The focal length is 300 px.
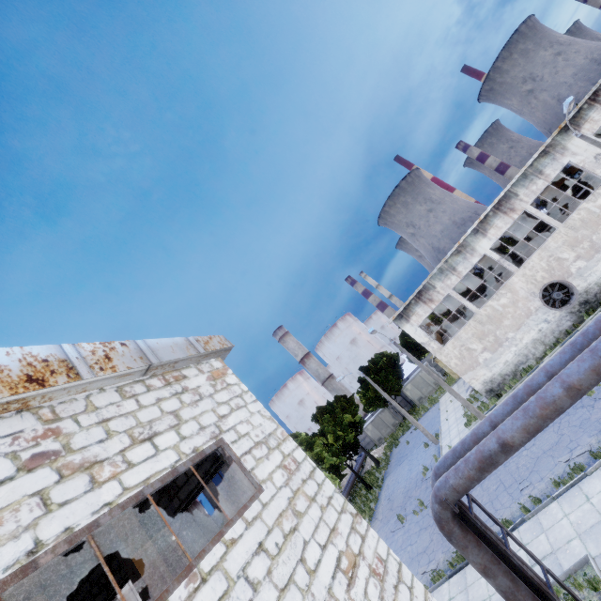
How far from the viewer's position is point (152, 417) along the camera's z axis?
14.6 ft

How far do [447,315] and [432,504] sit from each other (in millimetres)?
45251

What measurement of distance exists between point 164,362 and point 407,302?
77.5 feet

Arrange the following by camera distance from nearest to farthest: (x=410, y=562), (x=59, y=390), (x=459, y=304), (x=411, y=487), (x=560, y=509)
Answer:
(x=59, y=390) → (x=560, y=509) → (x=410, y=562) → (x=411, y=487) → (x=459, y=304)

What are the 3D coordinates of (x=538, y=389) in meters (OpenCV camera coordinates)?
(5.97, 2.22, 7.53)

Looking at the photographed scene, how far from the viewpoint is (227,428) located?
17.0ft

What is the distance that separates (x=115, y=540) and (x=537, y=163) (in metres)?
31.2

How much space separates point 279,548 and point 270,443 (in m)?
1.67

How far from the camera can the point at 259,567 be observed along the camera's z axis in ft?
12.1

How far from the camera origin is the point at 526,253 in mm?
35781

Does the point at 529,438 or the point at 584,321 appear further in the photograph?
the point at 584,321

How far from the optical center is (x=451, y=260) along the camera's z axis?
2480 cm

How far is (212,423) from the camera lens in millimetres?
5059

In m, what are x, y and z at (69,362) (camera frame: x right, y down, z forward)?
(-3.08, 0.83, 4.00)

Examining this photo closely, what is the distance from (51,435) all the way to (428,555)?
19891 millimetres

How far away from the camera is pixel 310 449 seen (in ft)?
103

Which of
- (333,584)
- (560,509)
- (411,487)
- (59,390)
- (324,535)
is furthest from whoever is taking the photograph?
(411,487)

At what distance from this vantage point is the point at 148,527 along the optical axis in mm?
7211

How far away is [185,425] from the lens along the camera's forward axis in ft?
15.4

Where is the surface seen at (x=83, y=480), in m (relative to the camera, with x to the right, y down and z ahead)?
(-2.39, 1.98, 3.31)

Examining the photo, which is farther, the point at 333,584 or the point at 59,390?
the point at 333,584

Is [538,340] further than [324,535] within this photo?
Yes

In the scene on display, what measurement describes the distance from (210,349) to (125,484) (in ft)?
9.57
